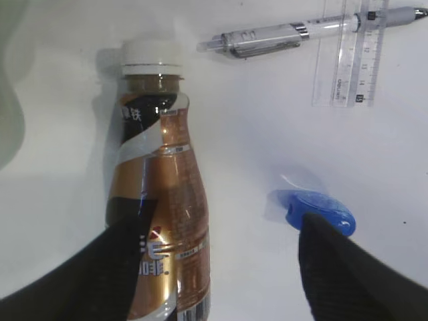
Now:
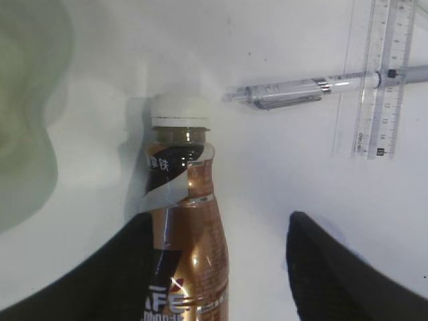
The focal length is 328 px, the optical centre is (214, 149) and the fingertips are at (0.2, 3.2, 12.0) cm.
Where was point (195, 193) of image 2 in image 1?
[169, 143]
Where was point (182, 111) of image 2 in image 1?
[153, 57]
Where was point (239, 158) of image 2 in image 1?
[216, 110]
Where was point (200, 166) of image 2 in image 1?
[174, 116]
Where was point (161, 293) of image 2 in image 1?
[140, 240]
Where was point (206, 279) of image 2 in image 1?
[184, 226]
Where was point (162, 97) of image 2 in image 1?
[131, 43]
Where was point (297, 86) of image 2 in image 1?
[274, 32]
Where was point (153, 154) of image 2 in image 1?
[124, 103]
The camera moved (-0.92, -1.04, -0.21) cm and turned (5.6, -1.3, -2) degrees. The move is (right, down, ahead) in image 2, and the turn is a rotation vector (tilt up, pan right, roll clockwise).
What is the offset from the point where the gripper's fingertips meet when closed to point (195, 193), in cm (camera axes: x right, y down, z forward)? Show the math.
Match in image 1: (169, 143)
Lens distortion: small
Corrected for the turn = (169, 143) rotated by (-5.6, 1.3, 2) degrees = (176, 174)
Shift in x = 176 - 195 = -19 px
Pixels from centre = 176 - 214 = -38 px
Depth = (focal length · move right - pixels from centre · move ahead) / shift = (328 · (-0.92) - (-38) · (-0.21)) / (-19) = (-301.76 - 7.98) / (-19) = -309.74 / (-19) = 16.3 cm
Right of the camera = (x - centre x) · depth / focal length = (195 - 214) · 16.3 / 328 = -0.9 cm
Down from the camera = (y - centre y) · depth / focal length = (193 - 149) · 16.3 / 328 = 2.2 cm
From the fingertips = (right, down, depth) - fingertips = (-0.9, 2.2, 16.3) - (0.2, 3.2, 12.0) = (-1.1, -1.0, 4.3) cm
Between the fingers? no
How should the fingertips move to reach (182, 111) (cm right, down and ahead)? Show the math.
Match in image 1: (153, 57)
Lens distortion: small
Corrected for the turn = (153, 57) rotated by (-5.6, 1.3, 2) degrees = (165, 89)
Shift in y = 89 - 111 = -22 px
Pixels from centre = 89 - 149 = -60 px
Depth = (focal length · move down - pixels from centre · move ahead) / shift = (328 · (-1.04) - (-60) · (-0.21)) / (-22) = (-341.12 - 12.6) / (-22) = -353.72 / (-22) = 16.1 cm
Right of the camera = (x - centre x) · depth / focal length = (182 - 214) · 16.1 / 328 = -1.6 cm
Down from the camera = (y - centre y) · depth / focal length = (111 - 149) · 16.1 / 328 = -1.9 cm
From the fingertips = (right, down, depth) - fingertips = (-1.6, -1.9, 16.1) - (0.2, 3.2, 12.0) = (-1.8, -5.1, 4.1) cm
Between the fingers? no
